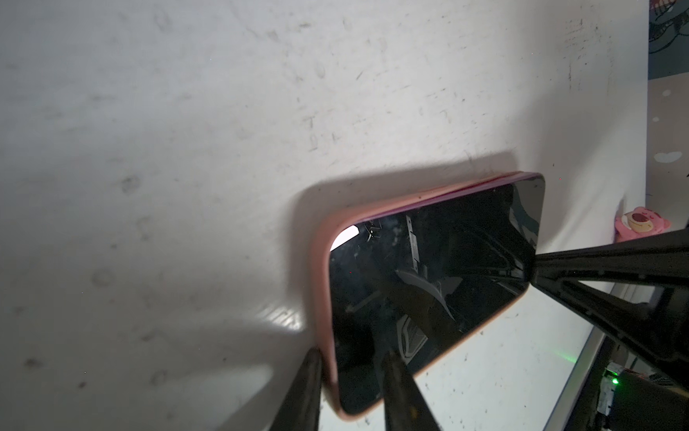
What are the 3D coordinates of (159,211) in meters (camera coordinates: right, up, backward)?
(-0.046, 0.001, -0.067)

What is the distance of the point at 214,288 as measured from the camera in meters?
0.08

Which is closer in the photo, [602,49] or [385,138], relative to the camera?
[385,138]

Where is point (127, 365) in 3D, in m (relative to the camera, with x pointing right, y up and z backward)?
(-0.054, -0.035, -0.069)

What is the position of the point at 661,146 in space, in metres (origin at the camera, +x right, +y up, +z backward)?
(0.486, 0.099, -0.387)

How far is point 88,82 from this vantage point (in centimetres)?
5.7

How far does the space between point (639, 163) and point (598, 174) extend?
0.591 ft

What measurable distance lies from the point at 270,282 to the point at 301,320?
1.9cm

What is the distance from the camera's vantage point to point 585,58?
0.21 m

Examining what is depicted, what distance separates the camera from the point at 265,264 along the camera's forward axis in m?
0.08

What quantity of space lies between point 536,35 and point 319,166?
17.2 cm

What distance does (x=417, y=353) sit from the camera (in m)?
0.11

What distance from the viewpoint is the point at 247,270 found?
8.1 cm

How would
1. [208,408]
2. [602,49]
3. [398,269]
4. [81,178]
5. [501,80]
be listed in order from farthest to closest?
[602,49] → [501,80] → [398,269] → [208,408] → [81,178]

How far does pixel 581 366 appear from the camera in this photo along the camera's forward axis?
27.3 cm

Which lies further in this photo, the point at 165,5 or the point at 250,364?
the point at 250,364

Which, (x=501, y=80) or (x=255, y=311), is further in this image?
(x=501, y=80)

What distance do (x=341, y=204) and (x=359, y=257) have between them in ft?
0.06

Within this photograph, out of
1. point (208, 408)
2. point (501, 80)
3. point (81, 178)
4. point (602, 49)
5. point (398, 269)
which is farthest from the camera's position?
point (602, 49)

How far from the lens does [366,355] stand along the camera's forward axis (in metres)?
0.10

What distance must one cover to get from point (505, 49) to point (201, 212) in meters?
0.17

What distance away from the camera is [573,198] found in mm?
219
